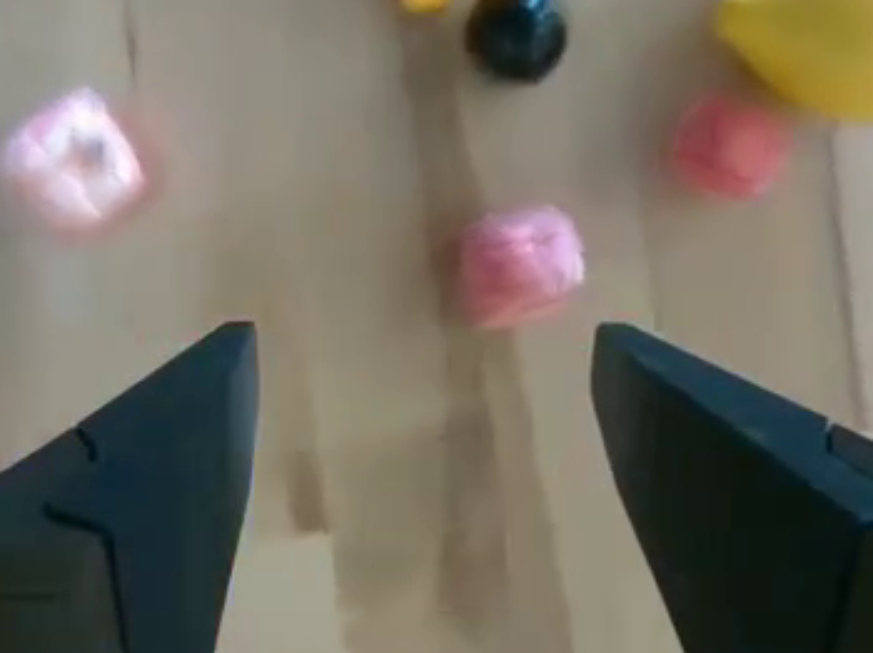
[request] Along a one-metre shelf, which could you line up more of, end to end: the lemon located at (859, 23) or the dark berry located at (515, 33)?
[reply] The dark berry
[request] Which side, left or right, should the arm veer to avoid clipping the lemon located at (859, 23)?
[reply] Left
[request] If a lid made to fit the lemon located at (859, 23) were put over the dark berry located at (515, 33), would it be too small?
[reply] No
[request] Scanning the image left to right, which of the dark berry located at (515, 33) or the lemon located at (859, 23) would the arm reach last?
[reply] The lemon
